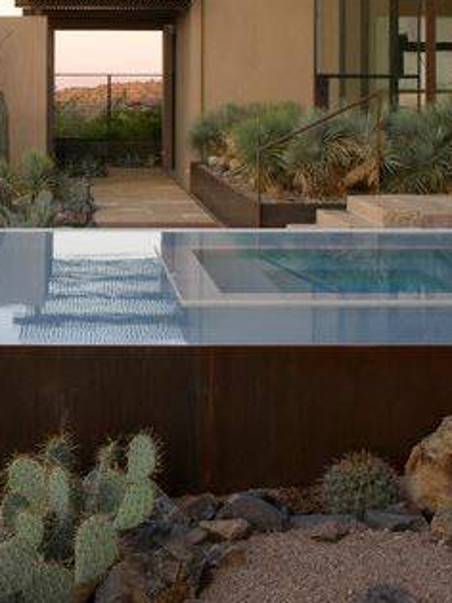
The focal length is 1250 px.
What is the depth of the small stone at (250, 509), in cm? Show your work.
Edge pixels: (224, 499), (287, 524)
Real size ≈ 21.2 cm
Size in the image = √((287 − 224)² + (524 − 499)²) = 68 px
Depth = focal length × real size ÷ size in the image = 1250 × 21.2 ÷ 68 = 389.7 cm
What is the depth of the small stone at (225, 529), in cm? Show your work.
Edge pixels: (200, 526), (250, 526)
Real size ≈ 15.3 cm
Size in the image = 250 − 200 = 50 px
Depth = focal length × real size ÷ size in the image = 1250 × 15.3 ÷ 50 = 382.5 cm
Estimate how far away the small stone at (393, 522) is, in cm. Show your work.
Edge pixels: (362, 519), (424, 522)
Real size ≈ 19.1 cm
Size in the image = √((424 − 362)² + (522 − 519)²) = 62 px
Depth = focal length × real size ÷ size in the image = 1250 × 19.1 ÷ 62 = 385.1 cm
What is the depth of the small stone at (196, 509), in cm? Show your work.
Edge pixels: (178, 508), (219, 503)
Real size ≈ 13.3 cm
Size in the image = √((219 − 178)² + (508 − 503)²) = 41 px
Depth = focal length × real size ÷ size in the image = 1250 × 13.3 ÷ 41 = 405.5 cm
